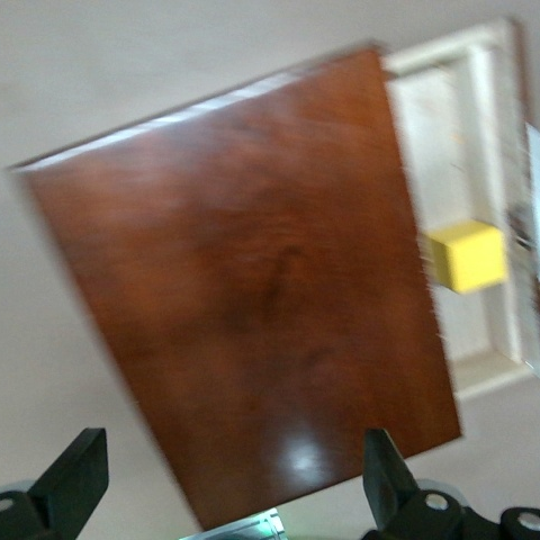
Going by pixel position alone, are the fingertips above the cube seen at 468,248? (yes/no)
No.
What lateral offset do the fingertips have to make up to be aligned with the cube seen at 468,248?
19.7cm to the right, approximately.
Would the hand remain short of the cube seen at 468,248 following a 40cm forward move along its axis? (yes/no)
No
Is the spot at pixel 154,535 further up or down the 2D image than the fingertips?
The spot at pixel 154,535 is further down in the 2D image.
